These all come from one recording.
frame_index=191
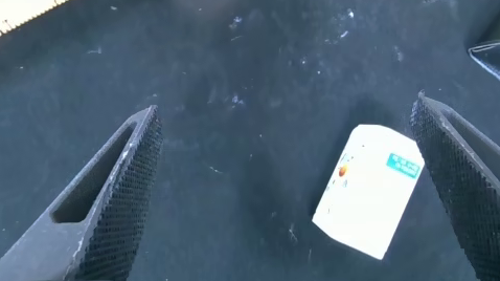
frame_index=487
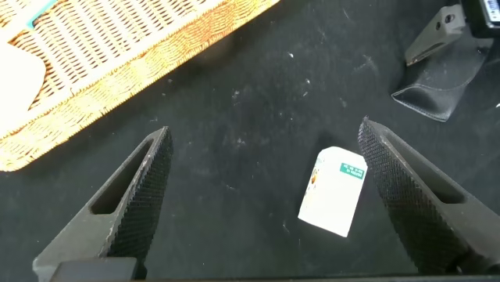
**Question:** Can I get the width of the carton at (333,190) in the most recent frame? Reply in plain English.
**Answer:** Probably around 5.2 centimetres.

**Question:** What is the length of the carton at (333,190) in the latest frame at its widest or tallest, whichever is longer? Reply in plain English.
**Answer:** 7.8 centimetres.

